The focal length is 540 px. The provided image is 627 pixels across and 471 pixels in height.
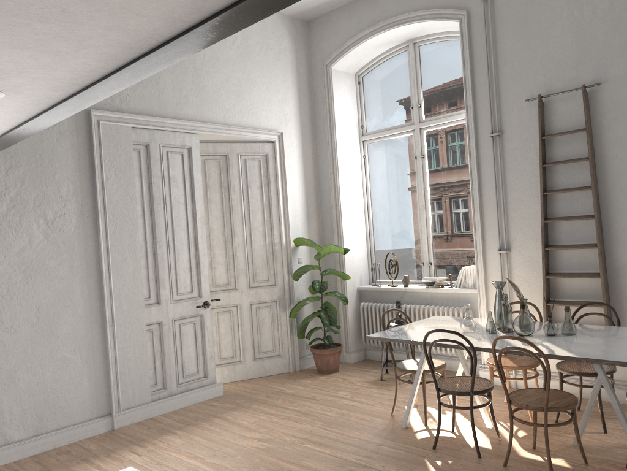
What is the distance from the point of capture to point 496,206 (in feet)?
17.7

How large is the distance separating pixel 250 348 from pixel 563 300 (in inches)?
136

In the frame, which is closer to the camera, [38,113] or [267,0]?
[267,0]

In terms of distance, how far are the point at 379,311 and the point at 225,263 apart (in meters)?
1.97

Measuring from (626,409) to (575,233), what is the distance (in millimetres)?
1549

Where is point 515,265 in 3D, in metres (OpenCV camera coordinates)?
(1.99, 0.25, 5.33)

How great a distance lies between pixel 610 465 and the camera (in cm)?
357

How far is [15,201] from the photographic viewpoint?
14.7 ft

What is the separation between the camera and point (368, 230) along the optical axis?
7.18 m

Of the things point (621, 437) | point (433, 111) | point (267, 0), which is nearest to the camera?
point (267, 0)

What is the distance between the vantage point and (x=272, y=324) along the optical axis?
6.56 meters

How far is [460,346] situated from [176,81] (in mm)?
3871

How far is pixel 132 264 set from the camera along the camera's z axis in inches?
205

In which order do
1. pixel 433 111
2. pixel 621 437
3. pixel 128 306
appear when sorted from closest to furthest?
1. pixel 621 437
2. pixel 128 306
3. pixel 433 111

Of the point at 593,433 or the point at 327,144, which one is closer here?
the point at 593,433

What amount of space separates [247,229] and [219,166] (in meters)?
0.81

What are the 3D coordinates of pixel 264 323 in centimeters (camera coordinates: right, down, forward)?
(-59, 100, 653)

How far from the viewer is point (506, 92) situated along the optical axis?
5301mm

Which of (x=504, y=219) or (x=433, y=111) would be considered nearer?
(x=504, y=219)

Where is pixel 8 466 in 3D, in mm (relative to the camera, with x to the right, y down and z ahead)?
(-2397, 1777, 4272)

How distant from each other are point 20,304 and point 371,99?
473cm

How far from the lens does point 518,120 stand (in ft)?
17.2

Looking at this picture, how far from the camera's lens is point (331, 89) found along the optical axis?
6.85 metres
